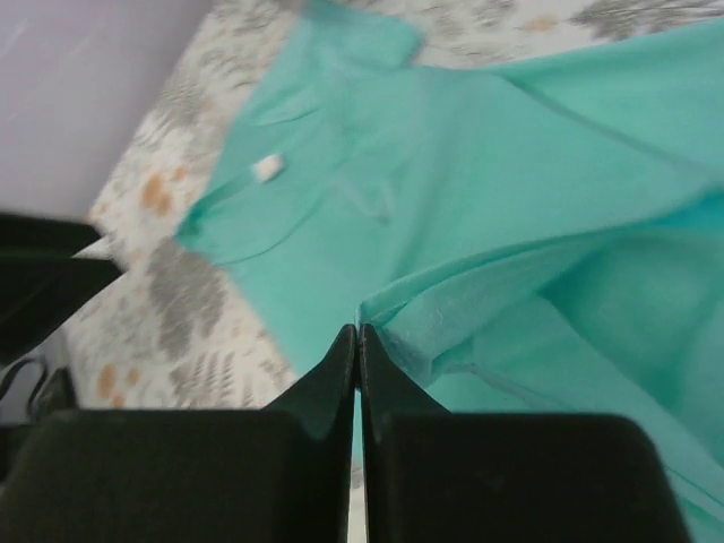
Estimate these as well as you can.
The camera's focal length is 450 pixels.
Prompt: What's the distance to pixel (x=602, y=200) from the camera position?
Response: It's about 227 mm away.

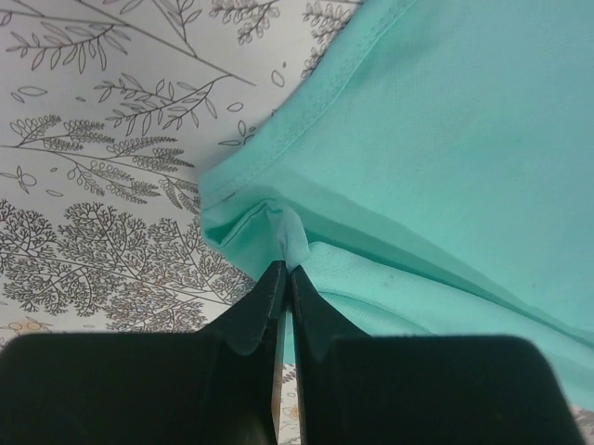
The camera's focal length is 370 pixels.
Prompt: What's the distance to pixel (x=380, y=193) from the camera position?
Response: It's about 190 mm away.

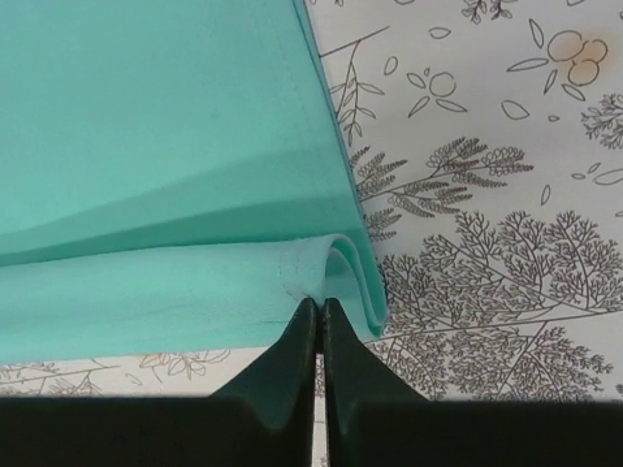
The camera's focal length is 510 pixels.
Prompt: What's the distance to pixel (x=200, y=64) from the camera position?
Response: It's about 181 mm away.

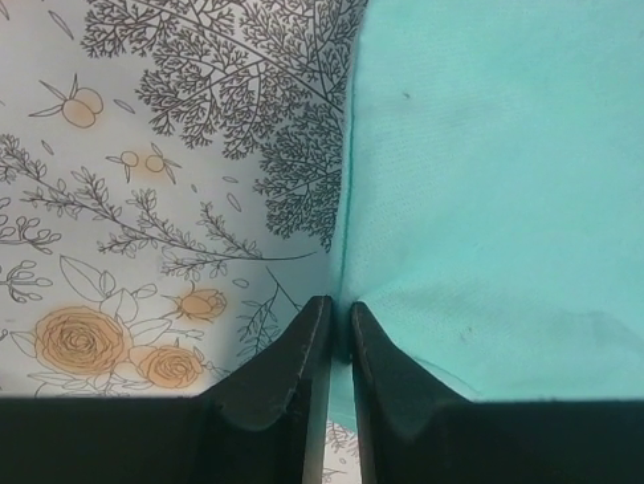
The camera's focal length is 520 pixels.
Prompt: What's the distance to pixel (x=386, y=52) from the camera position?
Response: It's about 181 mm away.

